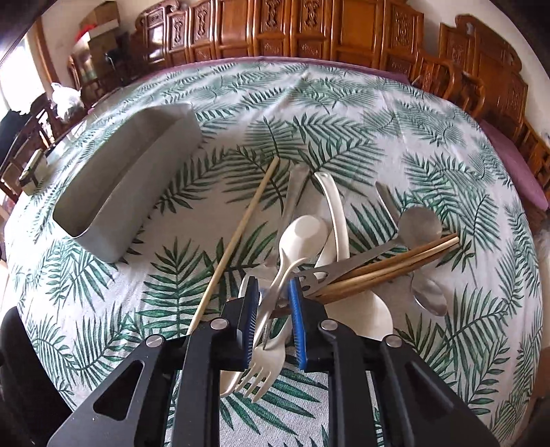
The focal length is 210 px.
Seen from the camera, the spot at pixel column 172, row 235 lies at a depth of 18 cm.
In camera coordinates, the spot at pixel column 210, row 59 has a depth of 99 cm.
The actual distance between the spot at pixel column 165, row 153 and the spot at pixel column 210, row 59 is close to 134 cm.
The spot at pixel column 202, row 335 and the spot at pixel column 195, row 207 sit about 15 cm from each other.
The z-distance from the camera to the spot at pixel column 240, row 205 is 19 cm.
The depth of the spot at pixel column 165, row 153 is 19 cm.
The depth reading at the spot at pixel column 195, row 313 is 14 cm.
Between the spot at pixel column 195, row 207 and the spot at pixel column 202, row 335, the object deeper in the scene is the spot at pixel column 195, row 207.
